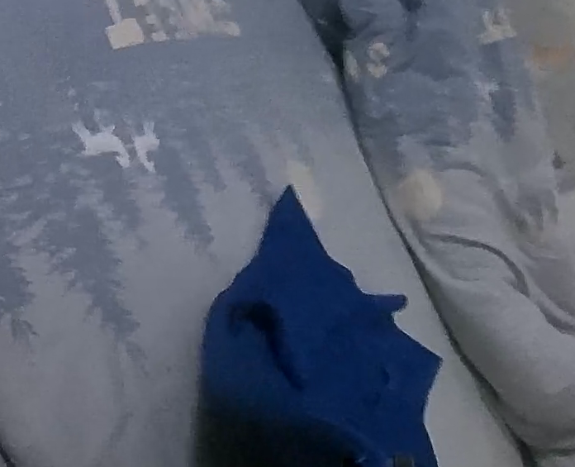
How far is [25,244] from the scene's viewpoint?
1.039 ft

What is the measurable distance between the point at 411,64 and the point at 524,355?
1.687 feet

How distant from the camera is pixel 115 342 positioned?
35.0cm

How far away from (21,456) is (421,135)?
2.424 ft

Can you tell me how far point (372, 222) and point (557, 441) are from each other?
677 millimetres

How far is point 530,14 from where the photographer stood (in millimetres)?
1268

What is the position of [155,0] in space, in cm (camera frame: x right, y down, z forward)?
(-12.4, -21.4, 52.4)

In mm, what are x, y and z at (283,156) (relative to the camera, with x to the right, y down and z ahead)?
(-5, -82, 655)

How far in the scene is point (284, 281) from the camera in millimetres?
498

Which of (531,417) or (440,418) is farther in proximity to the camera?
(531,417)

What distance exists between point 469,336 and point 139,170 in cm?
69.9

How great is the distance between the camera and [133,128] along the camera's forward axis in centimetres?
43.9

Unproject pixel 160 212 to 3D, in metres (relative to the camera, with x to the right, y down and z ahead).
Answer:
(-0.091, -0.017, 0.435)

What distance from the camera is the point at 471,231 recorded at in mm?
915

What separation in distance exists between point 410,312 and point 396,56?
0.37 metres

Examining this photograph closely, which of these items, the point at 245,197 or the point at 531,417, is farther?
the point at 531,417

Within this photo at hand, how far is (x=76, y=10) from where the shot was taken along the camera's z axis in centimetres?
42.1

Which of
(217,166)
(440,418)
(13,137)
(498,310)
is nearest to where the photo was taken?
(13,137)

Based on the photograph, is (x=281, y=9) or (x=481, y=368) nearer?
(x=281, y=9)

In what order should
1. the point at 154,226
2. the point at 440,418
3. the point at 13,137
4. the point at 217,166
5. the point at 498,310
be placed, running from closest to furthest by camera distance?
1. the point at 13,137
2. the point at 154,226
3. the point at 217,166
4. the point at 440,418
5. the point at 498,310

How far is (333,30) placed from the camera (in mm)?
894

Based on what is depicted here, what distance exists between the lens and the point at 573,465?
3.661 feet

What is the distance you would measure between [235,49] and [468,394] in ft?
2.20
